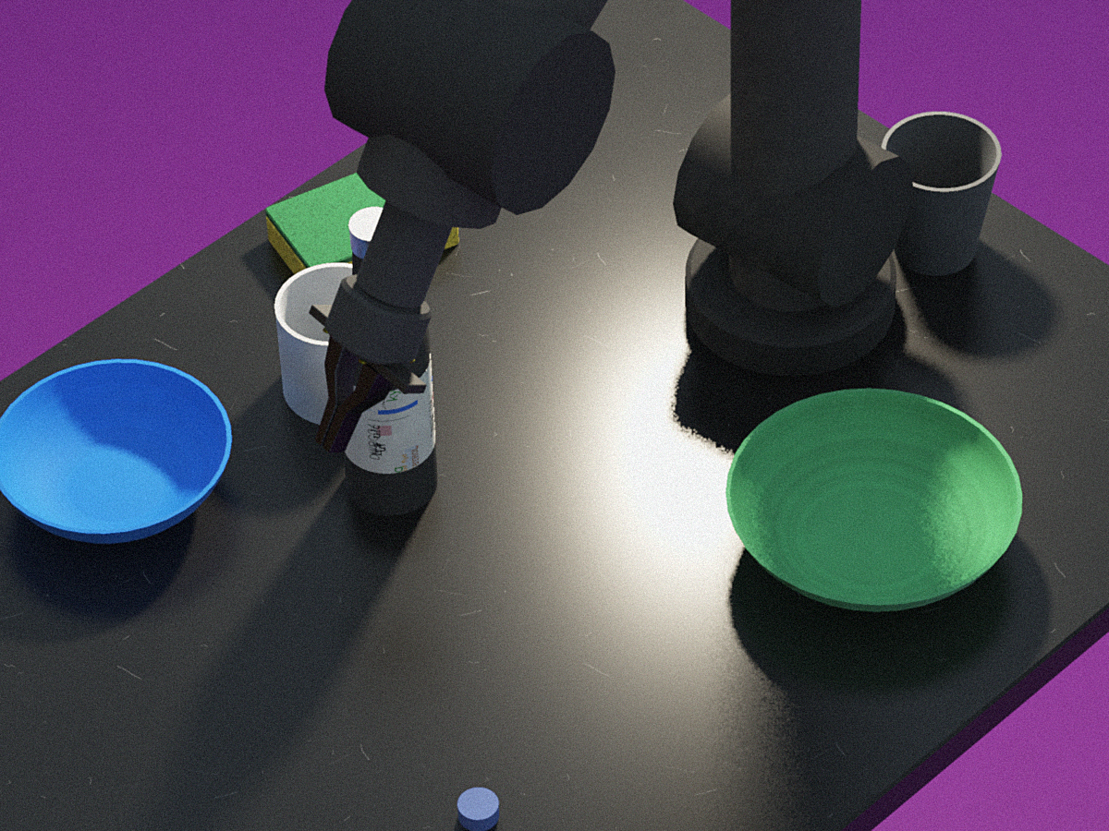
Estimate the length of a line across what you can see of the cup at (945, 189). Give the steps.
Real size ≈ 11.0 cm
Edges: (937, 112), (955, 271)
Size in pixels = √((955 − 937)² + (271 − 112)²) = 160 px
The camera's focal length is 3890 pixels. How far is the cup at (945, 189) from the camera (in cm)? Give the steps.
Distance = focal length × real size / size in pixels = 3890 × 11.0 / 160 = 267.4 cm
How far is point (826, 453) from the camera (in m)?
2.533
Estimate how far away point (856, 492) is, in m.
2.523
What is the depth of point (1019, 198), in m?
4.027
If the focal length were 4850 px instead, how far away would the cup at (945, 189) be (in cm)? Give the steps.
Distance = focal length × real size / size in pixels = 4850 × 11.0 / 160 = 333.4 cm
